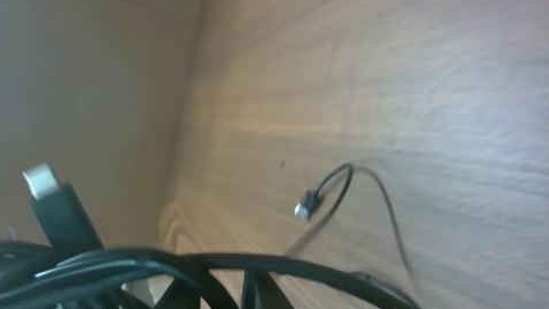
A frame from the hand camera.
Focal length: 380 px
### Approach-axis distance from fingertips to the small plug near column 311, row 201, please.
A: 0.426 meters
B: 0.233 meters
B

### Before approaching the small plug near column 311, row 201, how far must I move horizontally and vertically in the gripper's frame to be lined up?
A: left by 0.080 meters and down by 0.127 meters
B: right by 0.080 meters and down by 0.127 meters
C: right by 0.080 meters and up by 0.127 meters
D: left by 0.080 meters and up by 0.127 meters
B

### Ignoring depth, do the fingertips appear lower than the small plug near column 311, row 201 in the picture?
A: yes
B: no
A

